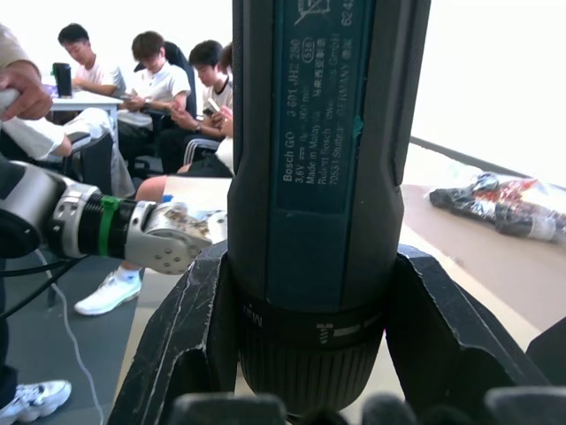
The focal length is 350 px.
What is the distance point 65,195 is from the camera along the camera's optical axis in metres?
0.30

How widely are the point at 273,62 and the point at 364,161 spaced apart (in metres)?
0.02

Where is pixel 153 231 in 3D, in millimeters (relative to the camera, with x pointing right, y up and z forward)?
(-114, -17, 302)

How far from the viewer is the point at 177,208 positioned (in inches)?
12.81

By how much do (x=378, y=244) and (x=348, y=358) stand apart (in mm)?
28

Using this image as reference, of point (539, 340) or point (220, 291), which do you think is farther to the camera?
point (539, 340)

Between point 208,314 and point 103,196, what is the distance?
29.2cm

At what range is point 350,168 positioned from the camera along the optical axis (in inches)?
2.40

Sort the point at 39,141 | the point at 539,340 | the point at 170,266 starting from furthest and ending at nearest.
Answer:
the point at 39,141 > the point at 170,266 > the point at 539,340

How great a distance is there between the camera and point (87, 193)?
0.30m

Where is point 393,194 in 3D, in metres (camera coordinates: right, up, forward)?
(0.021, 0.003, 0.066)

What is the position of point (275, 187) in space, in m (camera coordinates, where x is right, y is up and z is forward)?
(-0.002, 0.004, 0.064)

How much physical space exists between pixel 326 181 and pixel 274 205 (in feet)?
0.04

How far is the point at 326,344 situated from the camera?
0.240 feet

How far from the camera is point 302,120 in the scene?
6.0 cm

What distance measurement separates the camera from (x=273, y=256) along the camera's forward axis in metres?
0.07

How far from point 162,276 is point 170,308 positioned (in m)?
0.34

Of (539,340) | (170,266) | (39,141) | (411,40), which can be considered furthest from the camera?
(39,141)

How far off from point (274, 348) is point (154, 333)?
2.7 cm

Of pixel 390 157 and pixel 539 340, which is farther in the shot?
pixel 539 340

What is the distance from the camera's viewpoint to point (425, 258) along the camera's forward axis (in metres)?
0.08

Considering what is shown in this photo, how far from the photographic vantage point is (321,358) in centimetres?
7.5

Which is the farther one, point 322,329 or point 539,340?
point 539,340
